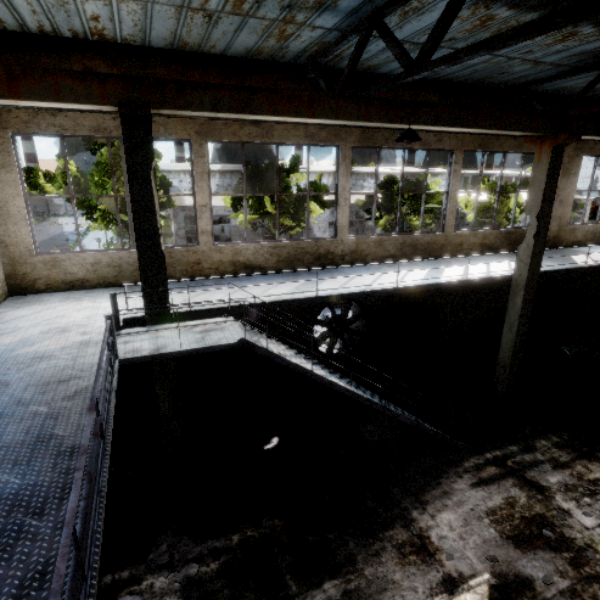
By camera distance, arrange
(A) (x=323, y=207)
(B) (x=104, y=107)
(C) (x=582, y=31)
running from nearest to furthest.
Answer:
1. (B) (x=104, y=107)
2. (C) (x=582, y=31)
3. (A) (x=323, y=207)

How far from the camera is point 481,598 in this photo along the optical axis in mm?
6519

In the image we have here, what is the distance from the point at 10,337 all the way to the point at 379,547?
7.77 meters

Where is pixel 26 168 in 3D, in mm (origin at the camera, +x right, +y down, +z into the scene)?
(-52102, -24965, 74230)

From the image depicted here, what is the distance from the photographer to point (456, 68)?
34.6 ft

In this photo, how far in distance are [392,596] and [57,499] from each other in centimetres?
586

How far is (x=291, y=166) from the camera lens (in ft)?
88.9

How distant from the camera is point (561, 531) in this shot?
25.6 feet

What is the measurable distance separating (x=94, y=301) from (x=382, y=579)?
8083 millimetres

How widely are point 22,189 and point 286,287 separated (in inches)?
250

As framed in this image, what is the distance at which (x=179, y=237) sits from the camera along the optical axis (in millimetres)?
30705

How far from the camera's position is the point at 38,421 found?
444cm

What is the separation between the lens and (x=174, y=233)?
31.2 metres

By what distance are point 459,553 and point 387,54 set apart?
428 inches

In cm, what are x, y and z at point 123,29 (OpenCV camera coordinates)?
(-353, -539, 785)

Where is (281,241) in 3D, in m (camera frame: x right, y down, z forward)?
(-0.54, -1.69, 11.27)

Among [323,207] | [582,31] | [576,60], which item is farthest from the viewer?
[323,207]

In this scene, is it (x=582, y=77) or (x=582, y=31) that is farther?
(x=582, y=77)

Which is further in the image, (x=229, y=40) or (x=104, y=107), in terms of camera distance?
(x=229, y=40)

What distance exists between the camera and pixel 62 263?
9.30 meters

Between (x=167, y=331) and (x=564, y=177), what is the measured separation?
1529 centimetres

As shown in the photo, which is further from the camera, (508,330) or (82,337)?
(508,330)

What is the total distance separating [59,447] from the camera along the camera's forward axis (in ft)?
13.2
